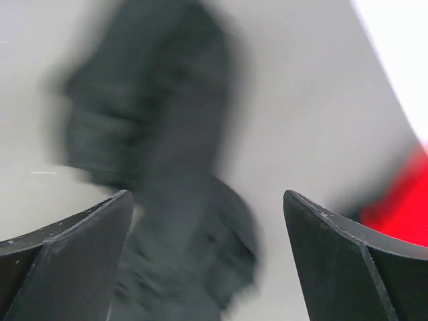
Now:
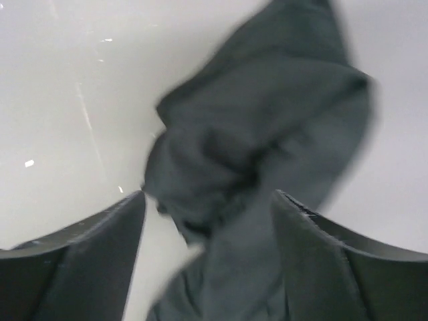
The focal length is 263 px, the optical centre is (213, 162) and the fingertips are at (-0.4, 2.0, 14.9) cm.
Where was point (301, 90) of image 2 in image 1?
[178, 40]
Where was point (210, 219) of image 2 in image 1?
[126, 170]
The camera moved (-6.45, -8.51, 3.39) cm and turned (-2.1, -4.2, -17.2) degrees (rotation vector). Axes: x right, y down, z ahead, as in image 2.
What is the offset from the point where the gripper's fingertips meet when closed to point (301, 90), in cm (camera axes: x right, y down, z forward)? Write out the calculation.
In image 1: (178, 40)
Lens distortion: small
Without the rotation = (178, 40) rotated by (2.1, 4.2, 17.2) degrees = (236, 26)
Disparity in x = 236 - 301 = -65 px
Pixels from centre = 236 - 213 = 23 px
Depth = (focal length * move right - pixels from centre * move ahead) / disparity = (263 * (-6.45) - 23 * 3.39) / (-65) = (-1696.35 - 77.97) / (-65) = -1774.32 / (-65) = 27.3 cm
Right of the camera = (x - centre x) * depth / focal length = (301 - 213) * 27.3 / 263 = 9.1 cm
Down from the camera = (y - centre y) * depth / focal length = (90 - 162) * 27.3 / 263 = -7.5 cm
From the fingertips = (right, down, depth) - fingertips = (9.1, -7.5, 27.3) - (-0.4, 2.0, 14.9) = (9.5, -9.5, 12.4) cm
Is that point where the fingertips would close? no
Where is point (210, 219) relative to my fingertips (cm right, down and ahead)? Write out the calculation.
In image 1: (126, 170)
Lens distortion: small
Without the rotation = (126, 170) rotated by (2.1, 4.2, 17.2) degrees = (149, 138)
Disparity in y = 138 - 219 = -81 px
Pixels from centre = 138 - 162 = -24 px
Depth = (focal length * move down - pixels from centre * move ahead) / disparity = (263 * (-8.51) - (-24) * 3.39) / (-81) = (-2238.13 - (-81.36)) / (-81) = -2156.77 / (-81) = 26.6 cm
Right of the camera = (x - centre x) * depth / focal length = (210 - 213) * 26.6 / 263 = -0.3 cm
Down from the camera = (y - centre y) * depth / focal length = (219 - 162) * 26.6 / 263 = 5.8 cm
From the fingertips = (right, down, depth) - fingertips = (-0.3, 5.8, 26.6) - (-0.4, 2.0, 14.9) = (0.1, 3.8, 11.7) cm
Is that point where the fingertips would close? no
